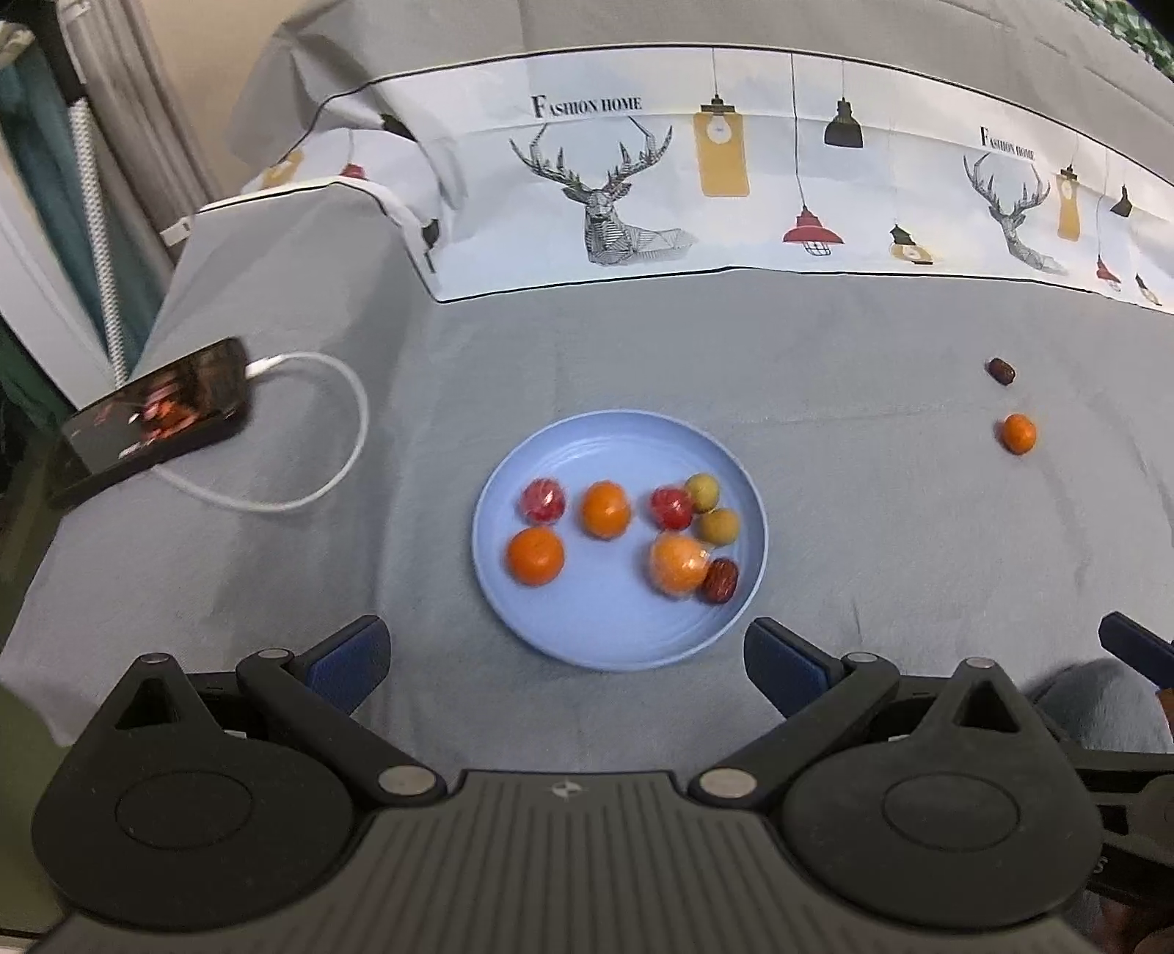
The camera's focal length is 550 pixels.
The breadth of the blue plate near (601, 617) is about 20.0cm.
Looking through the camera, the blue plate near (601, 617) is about 35.0cm away.
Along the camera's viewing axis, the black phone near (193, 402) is 26.0cm out.
